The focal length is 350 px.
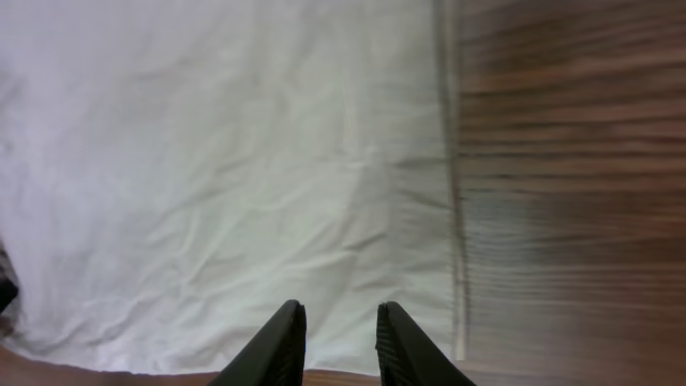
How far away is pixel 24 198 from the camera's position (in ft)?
1.002

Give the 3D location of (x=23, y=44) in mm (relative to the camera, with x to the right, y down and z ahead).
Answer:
(-202, -94, 220)

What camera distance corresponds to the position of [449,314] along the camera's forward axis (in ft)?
0.637

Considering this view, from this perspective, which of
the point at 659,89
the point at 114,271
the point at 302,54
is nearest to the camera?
the point at 659,89

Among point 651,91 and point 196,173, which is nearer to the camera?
point 651,91

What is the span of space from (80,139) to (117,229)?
0.073m

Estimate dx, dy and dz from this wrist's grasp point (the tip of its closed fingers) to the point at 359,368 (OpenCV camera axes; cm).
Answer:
(1.4, 8.9, 14.8)

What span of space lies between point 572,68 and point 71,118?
0.290 meters

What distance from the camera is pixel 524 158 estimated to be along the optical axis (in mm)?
144

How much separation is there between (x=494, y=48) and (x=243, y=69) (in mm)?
115

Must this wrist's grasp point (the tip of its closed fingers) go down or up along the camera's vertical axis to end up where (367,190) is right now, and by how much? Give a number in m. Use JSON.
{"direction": "up", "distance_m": 0.036}

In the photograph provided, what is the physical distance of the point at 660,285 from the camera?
147 mm

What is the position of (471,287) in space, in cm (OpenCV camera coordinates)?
(6.9, 5.0, 18.1)

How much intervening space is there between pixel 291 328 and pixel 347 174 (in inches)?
4.30

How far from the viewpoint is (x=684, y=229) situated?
0.442 feet

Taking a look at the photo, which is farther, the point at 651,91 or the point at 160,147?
the point at 160,147

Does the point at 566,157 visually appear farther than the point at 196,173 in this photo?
No

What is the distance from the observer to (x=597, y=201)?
5.56 inches

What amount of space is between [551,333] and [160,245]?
0.852 ft

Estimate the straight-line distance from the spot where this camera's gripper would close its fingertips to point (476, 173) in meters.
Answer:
0.095

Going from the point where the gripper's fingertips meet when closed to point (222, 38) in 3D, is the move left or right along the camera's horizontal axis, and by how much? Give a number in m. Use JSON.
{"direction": "left", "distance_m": 0.057}

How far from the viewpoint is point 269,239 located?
0.218m

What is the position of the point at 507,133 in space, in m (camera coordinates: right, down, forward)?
(0.069, -0.024, 0.142)

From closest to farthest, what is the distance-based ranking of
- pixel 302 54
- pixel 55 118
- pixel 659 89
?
pixel 659 89 < pixel 302 54 < pixel 55 118

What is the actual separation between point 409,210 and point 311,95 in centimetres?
7.4

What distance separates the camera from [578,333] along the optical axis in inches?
6.73

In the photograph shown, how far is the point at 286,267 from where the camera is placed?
0.223 meters
